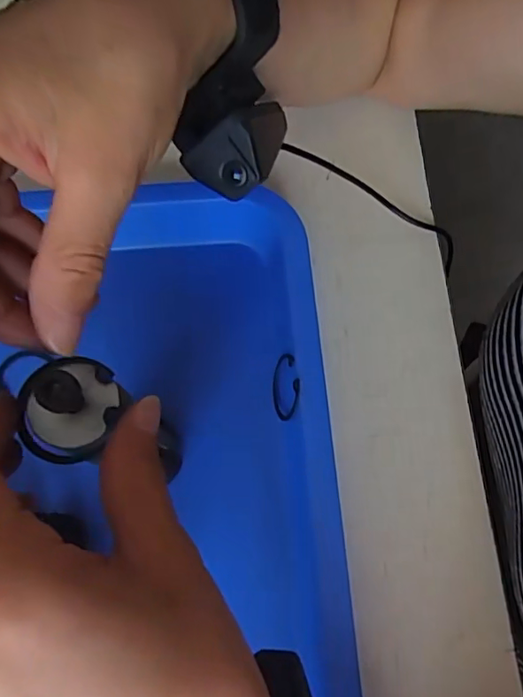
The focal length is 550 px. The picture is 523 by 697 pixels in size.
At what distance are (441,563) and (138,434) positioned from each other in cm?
19.1

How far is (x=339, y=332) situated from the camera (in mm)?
329

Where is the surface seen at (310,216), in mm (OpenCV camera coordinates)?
(32, -85, 349)

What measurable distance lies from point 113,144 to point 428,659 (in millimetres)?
273

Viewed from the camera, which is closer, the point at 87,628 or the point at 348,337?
the point at 87,628

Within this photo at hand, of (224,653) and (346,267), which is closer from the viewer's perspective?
(224,653)

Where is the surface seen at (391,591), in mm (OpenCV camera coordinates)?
(69, 127, 282)

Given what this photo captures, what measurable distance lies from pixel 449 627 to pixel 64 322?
0.239m

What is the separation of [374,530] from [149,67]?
24.1cm

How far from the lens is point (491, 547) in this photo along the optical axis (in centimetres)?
28.2

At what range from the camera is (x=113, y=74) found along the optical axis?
0.156 meters

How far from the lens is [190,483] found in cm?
30.0

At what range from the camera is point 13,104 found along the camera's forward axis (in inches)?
5.72

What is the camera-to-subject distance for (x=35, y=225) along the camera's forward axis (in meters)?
0.205

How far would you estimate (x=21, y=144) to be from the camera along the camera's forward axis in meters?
0.153

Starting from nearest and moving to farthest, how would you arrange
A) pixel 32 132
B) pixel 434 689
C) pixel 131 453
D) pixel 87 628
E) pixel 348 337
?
pixel 87 628
pixel 32 132
pixel 131 453
pixel 434 689
pixel 348 337

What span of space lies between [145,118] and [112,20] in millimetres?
26

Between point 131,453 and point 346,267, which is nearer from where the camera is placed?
point 131,453

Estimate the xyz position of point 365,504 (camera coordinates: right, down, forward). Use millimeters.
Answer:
(58, 85, 295)

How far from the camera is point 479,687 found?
10.34 inches

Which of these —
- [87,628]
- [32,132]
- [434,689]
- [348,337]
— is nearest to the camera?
[87,628]

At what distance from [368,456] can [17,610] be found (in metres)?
0.216

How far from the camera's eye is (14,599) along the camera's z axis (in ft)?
0.386
